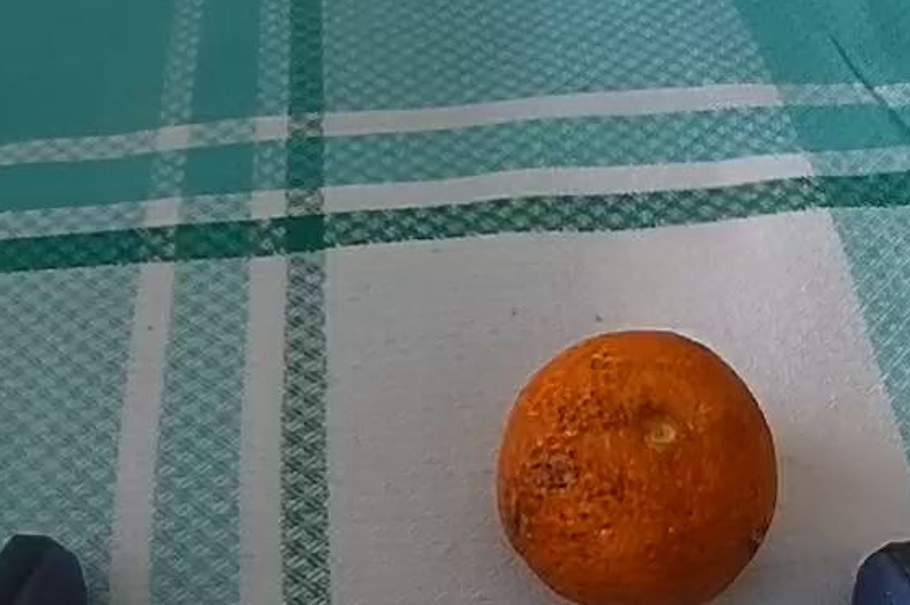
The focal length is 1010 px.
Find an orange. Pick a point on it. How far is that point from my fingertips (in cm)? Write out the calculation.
Where the fingertips would meet: pixel (461, 540), depth ≈ 13.1 cm
Orange: pixel (632, 480), depth ≈ 10.2 cm
Forward = object depth - fingertip depth = 10.2 - 13.1 = -2.9 cm
Right of the fingertips ≈ 1.8 cm
Down from the fingertips ≈ -1.4 cm
Distance = √(forward² + right² + down²) = √((-2.9)² + 1.8² + (-1.4)²) = 3.7 cm
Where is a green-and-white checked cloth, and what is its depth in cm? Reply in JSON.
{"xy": [261, 25], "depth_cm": 17.7}
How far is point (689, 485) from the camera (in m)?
0.101
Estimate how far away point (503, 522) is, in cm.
11.1
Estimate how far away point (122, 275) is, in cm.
14.4
